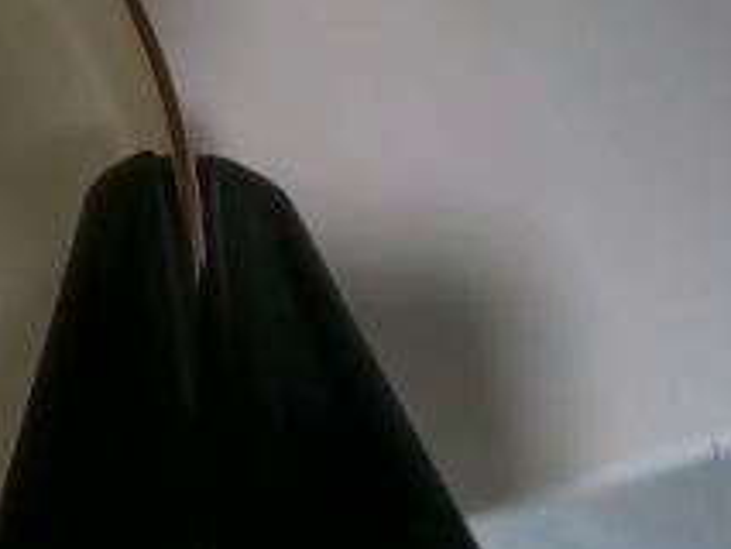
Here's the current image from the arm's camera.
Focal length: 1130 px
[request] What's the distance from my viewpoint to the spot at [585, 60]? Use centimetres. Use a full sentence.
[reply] Measured from the camera, the spot at [585, 60] is 14.2 centimetres away.
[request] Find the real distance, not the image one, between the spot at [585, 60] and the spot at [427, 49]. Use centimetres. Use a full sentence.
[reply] The direct distance between the spot at [585, 60] and the spot at [427, 49] works out to 1.8 centimetres.
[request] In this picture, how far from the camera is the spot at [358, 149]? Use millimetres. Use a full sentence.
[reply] Relative to the camera, the spot at [358, 149] sits at a depth of 145 millimetres.
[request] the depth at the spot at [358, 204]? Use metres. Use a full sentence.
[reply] The spot at [358, 204] lies at roughly 0.144 metres from the camera.
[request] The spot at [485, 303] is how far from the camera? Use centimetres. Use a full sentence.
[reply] The spot at [485, 303] is at a depth of 14.2 centimetres.
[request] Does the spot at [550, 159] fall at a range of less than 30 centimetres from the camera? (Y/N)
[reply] Y
